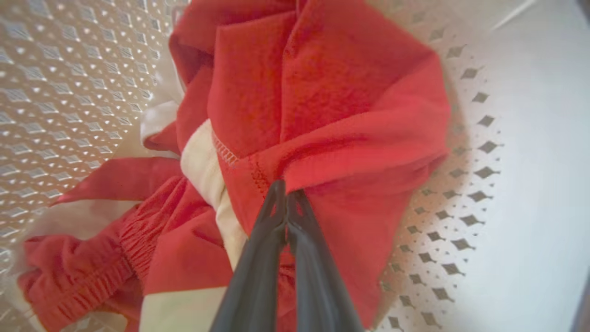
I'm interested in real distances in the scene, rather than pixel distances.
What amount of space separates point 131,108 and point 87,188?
0.06 m

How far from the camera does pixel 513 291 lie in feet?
0.28

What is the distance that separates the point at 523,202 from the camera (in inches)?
3.58

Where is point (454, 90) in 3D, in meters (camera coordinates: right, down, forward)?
(0.080, -0.035, 0.109)

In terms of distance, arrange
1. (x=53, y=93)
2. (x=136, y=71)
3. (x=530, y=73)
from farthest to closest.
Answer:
(x=136, y=71), (x=53, y=93), (x=530, y=73)

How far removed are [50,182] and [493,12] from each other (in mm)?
233

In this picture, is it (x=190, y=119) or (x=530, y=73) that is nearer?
(x=530, y=73)

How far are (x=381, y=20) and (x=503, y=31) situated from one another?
5.0cm

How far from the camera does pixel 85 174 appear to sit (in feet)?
0.48

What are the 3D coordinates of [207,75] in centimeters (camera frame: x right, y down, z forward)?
(-5.1, -5.1, 13.5)

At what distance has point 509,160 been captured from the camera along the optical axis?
9.7 cm

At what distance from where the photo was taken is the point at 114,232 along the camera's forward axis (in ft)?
0.48

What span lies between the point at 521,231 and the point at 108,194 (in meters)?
0.24

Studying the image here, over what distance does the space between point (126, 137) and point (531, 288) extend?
0.23m

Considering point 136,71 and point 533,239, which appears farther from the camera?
point 136,71

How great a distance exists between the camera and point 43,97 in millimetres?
101

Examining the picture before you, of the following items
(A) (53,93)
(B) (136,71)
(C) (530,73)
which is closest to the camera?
(C) (530,73)

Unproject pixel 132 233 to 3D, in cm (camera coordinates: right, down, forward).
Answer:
(-10.4, 4.8, 14.5)

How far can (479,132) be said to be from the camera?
0.350 ft

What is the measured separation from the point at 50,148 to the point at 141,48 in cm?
7.4

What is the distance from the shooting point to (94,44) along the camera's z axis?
10.6 centimetres

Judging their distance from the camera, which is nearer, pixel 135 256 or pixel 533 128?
pixel 533 128

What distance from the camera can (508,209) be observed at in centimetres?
9.6
